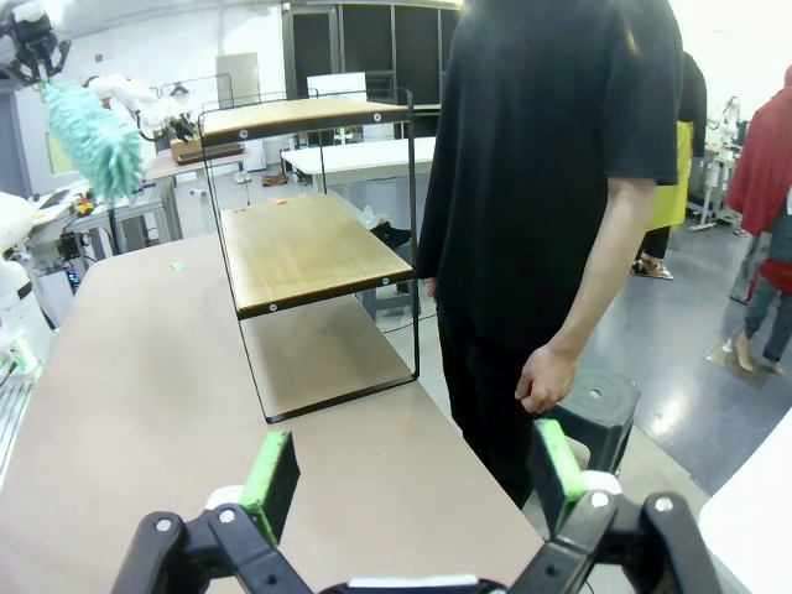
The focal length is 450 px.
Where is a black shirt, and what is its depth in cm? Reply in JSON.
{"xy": [545, 162], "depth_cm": 53.3}
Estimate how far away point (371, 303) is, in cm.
240.1
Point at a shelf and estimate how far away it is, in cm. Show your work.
Position in the image: (311, 254)
Edge pixels: (229, 265), (372, 234)
Size in the image = sqrt((372 - 229)^2 + (265 - 234)^2) = 146 px
Physical size: about 19.8 cm
Distance from the camera = focal length * physical size / size in the image = 450 * 19.8 / 146 = 61.0 cm
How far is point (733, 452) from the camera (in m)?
1.324
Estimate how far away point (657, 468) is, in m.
1.331
